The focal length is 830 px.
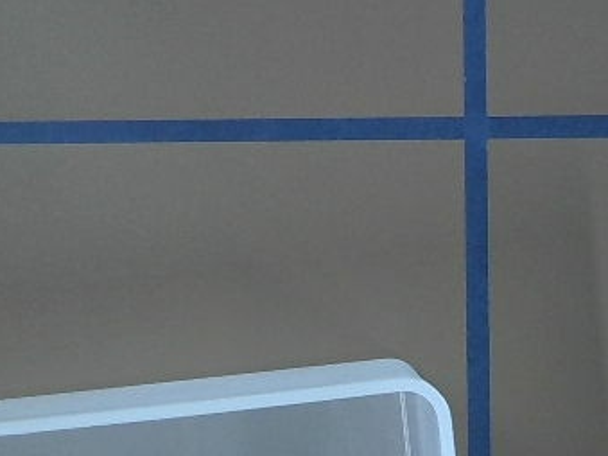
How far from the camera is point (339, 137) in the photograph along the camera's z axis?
363 mm

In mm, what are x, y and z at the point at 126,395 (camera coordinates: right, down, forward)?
(-75, 71, 367)

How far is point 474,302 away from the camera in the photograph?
0.357m

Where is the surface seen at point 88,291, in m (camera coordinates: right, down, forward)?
(-0.093, 0.028, 0.376)

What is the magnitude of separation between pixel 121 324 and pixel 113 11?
0.136 m

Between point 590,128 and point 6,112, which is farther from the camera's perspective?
point 6,112

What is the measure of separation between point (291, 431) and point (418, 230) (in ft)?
0.338

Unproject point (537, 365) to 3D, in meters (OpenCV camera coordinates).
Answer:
(0.101, 0.060, 0.354)

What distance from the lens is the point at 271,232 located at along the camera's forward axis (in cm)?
36.7

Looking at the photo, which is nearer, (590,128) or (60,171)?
(590,128)

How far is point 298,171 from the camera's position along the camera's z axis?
365 millimetres

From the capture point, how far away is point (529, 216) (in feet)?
1.162

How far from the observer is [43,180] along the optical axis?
37.8cm

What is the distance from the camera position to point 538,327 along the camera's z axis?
13.93 inches

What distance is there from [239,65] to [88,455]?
181 mm

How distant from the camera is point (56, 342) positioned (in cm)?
37.7

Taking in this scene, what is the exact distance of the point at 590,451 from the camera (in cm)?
35.2

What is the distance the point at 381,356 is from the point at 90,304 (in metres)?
0.128

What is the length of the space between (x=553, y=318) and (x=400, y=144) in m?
0.101

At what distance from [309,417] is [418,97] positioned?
0.481 feet
